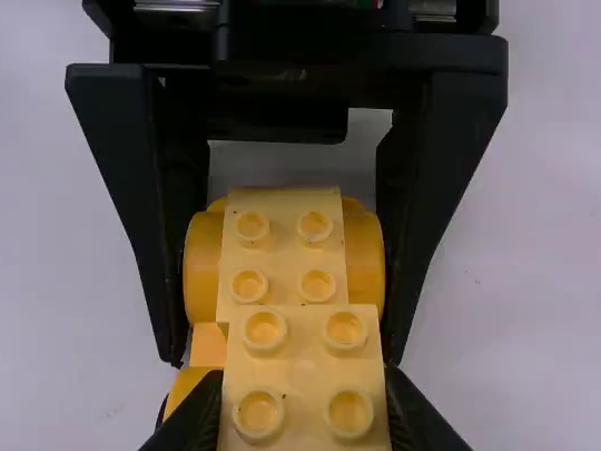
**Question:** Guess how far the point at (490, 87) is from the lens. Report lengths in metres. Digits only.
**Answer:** 0.100

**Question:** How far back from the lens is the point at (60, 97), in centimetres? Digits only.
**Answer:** 19.4

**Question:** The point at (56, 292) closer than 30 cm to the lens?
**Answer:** yes

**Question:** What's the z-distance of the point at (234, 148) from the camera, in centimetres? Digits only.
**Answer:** 17.8

